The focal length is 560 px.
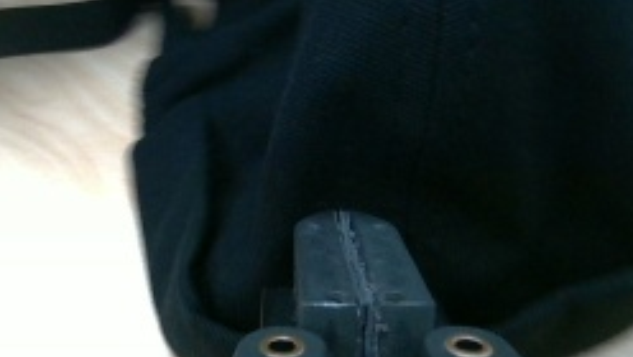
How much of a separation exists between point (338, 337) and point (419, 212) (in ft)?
0.107

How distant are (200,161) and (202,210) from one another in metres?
0.022

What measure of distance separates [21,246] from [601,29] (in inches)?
6.06

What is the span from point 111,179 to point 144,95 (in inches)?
1.41

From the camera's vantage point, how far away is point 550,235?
0.109 m

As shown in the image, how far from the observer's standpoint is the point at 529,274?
0.113 metres

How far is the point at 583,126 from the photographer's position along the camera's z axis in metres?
0.110

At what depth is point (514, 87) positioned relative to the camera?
9.0 centimetres

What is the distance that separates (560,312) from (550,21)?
0.185 feet

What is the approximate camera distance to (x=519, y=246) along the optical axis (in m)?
0.106

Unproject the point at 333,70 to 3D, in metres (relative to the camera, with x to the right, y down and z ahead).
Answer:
(0.002, -0.017, 0.089)

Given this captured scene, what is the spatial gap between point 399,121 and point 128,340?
9.3 cm

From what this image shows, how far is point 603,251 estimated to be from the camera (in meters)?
0.114

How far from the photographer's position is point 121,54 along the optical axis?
0.687 ft

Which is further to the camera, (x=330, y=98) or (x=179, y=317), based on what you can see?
(x=179, y=317)

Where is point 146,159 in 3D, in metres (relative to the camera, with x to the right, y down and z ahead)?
(-0.053, -0.006, 0.172)

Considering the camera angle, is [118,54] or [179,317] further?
[118,54]

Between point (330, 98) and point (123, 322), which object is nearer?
point (330, 98)

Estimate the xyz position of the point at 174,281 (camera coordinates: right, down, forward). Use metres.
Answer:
(-0.032, 0.023, 0.122)

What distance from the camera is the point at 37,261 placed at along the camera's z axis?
155 mm

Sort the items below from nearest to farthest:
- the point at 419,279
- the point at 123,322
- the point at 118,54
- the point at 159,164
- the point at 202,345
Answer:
the point at 419,279 → the point at 202,345 → the point at 123,322 → the point at 159,164 → the point at 118,54

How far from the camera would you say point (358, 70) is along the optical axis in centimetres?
8.8

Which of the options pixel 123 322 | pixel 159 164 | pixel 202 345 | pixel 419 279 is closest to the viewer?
pixel 419 279
